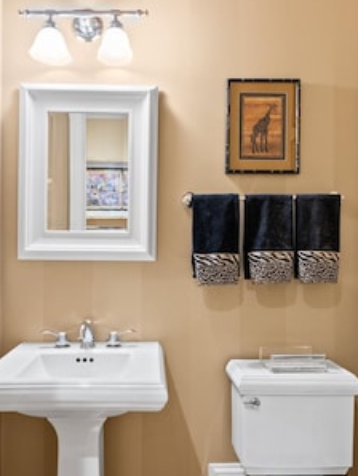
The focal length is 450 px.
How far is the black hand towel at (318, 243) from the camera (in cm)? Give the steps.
Edges: (318, 193), (318, 283)
Actual size: about 35.6 cm
Apparent size = 283 - 193 = 90 px
Depth = focal length * actual size / apparent size = 450 * 35.6 / 90 = 178.0 cm
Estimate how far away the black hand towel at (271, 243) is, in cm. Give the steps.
Edges: (267, 194), (268, 283)
Actual size: about 35.5 cm
Apparent size = sqrt((268 - 267)^2 + (283 - 194)^2) = 89 px
Depth = focal length * actual size / apparent size = 450 * 35.5 / 89 = 179.5 cm
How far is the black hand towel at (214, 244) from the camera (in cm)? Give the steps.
Edges: (214, 193), (214, 284)
Actual size: about 36.4 cm
Apparent size = 284 - 193 = 91 px
Depth = focal length * actual size / apparent size = 450 * 36.4 / 91 = 180.0 cm
